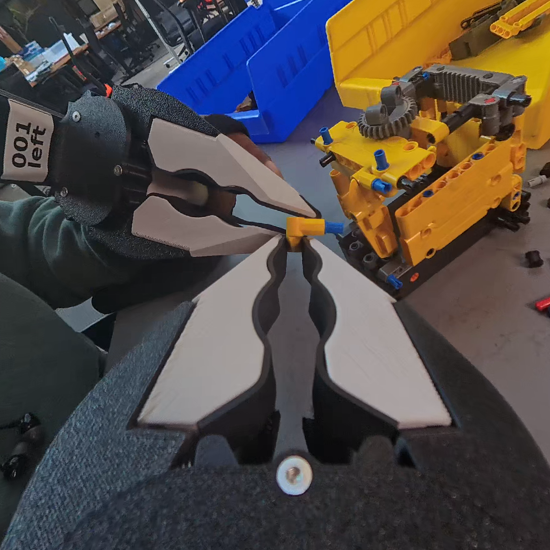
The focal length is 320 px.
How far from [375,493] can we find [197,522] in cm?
2.7

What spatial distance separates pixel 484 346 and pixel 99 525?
18.3 cm

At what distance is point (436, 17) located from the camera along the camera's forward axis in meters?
0.339

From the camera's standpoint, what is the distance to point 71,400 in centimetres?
26.2

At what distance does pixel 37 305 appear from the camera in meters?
0.297

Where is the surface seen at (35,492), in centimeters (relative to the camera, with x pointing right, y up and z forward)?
(-4.0, -3.6, 5.7)

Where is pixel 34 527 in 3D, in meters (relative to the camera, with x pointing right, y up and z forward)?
(-0.037, -0.039, 0.053)

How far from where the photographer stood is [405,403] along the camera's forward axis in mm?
65

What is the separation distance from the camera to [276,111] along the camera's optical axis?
38.5cm

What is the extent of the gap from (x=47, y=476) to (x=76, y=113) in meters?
0.195

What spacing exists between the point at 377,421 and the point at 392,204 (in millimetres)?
170

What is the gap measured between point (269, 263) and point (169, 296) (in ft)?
0.799

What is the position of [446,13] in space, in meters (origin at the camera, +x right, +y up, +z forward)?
(0.198, 0.298, 0.341)

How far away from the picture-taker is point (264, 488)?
51 millimetres

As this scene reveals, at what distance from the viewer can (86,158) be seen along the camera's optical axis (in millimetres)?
188

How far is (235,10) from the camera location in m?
2.626

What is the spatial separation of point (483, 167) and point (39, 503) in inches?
7.78

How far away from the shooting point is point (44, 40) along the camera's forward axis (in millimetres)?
4863
